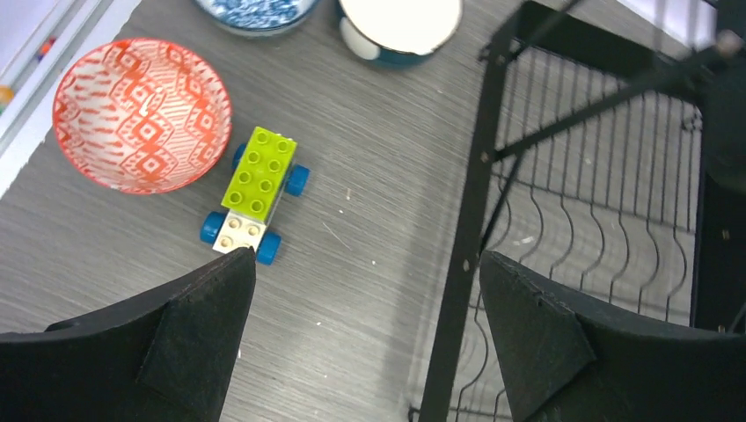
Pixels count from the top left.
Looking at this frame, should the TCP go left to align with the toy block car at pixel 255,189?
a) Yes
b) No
a)
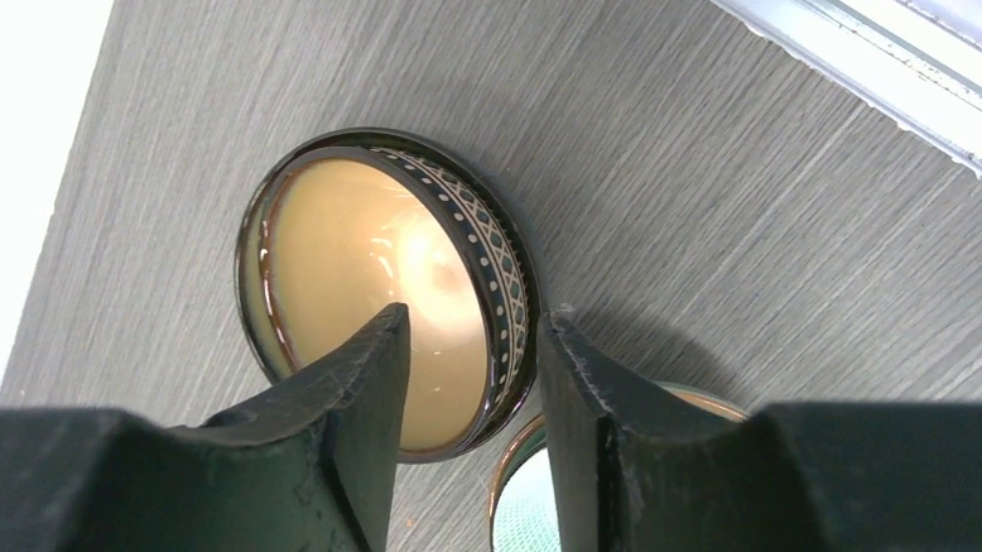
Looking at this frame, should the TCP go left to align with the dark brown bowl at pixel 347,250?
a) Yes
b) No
a)
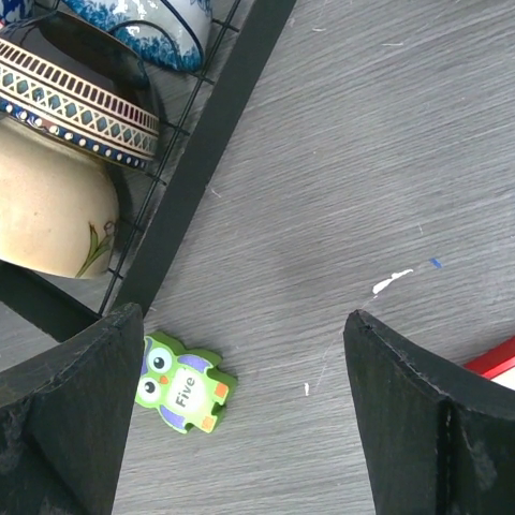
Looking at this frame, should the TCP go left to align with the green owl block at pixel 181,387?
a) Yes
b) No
a)
